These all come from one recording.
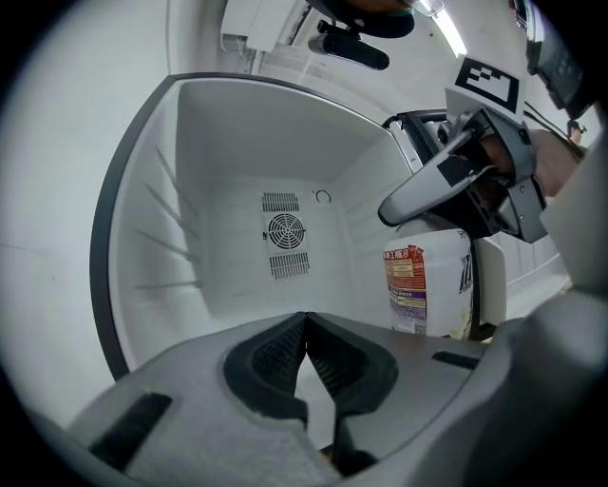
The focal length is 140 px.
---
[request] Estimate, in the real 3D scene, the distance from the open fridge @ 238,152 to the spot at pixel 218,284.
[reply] 23 cm
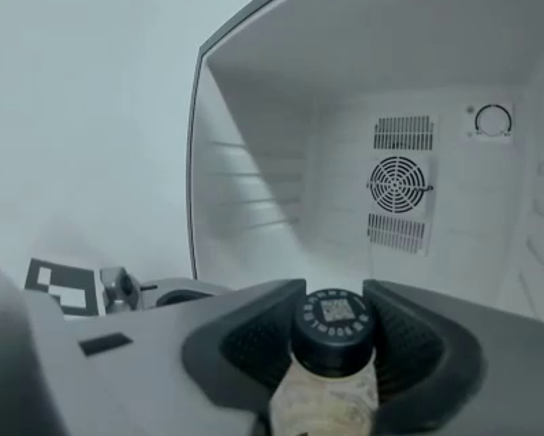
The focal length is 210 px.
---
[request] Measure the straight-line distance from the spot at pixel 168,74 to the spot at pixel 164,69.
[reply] 2 cm
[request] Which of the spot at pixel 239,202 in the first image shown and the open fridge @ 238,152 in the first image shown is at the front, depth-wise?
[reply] The open fridge @ 238,152 in the first image shown
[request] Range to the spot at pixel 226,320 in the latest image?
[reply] 8 cm
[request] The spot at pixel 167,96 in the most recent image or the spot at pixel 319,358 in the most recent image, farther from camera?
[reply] The spot at pixel 167,96 in the most recent image
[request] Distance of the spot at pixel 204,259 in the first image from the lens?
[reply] 21 cm
